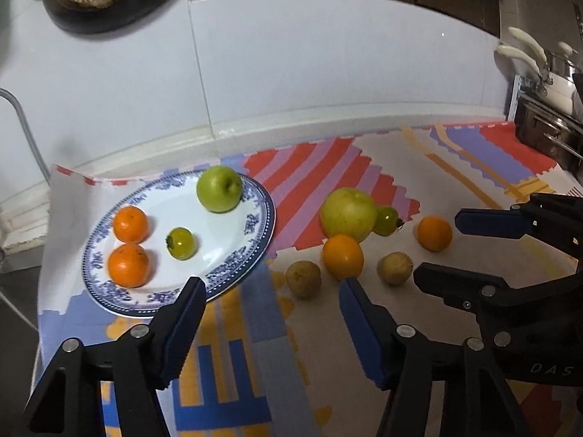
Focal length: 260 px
Q: To crop this photo so the small orange mandarin at (343,259) stays in but the green apple at (218,185) is cut off, which side should I trim from, right or left?
A) right
B) left
A: B) left
Q: Which of the small orange mandarin at (343,259) or the green apple at (218,185) would come nearer the other if slid leftward in the camera's view?
A) the green apple
B) the small orange mandarin
A: B) the small orange mandarin
Q: Tearing strips off a print of this image starting at its bottom, which of the small orange mandarin at (343,259) or the green apple at (218,185) is torn away first?
A) the green apple
B) the small orange mandarin
A: B) the small orange mandarin
